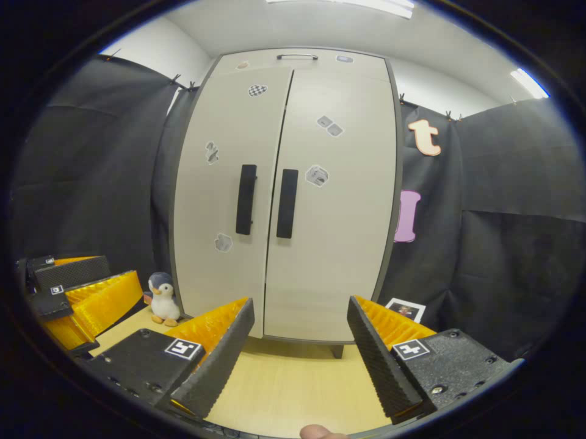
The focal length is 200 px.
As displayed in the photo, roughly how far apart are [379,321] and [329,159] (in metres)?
0.330

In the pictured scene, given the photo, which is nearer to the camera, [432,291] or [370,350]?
[370,350]

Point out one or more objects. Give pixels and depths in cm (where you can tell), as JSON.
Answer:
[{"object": "floor", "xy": [297, 390]}, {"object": "toy penguin", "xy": [163, 299], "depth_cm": 49.7}, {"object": "small card", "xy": [406, 309], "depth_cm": 62.5}]

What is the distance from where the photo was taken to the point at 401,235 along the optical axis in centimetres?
92.4

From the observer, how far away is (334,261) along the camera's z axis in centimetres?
39.0

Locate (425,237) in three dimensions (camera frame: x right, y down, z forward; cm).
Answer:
(73.4, 10.9, 90.4)

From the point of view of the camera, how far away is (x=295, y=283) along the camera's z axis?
398mm

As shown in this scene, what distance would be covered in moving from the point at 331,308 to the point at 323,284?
0.263 ft

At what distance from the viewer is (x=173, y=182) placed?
0.405 meters

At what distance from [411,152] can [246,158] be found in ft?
2.992

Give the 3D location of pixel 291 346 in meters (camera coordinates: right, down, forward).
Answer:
(-0.009, 0.470, 0.512)

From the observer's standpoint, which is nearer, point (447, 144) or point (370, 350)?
point (370, 350)

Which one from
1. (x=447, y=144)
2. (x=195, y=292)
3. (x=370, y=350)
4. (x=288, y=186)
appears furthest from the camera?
(x=447, y=144)

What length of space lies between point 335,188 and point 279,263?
20.4cm

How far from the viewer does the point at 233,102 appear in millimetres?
354

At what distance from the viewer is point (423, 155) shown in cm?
83.2

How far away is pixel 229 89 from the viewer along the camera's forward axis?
13.89 inches

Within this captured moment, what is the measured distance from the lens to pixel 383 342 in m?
0.074
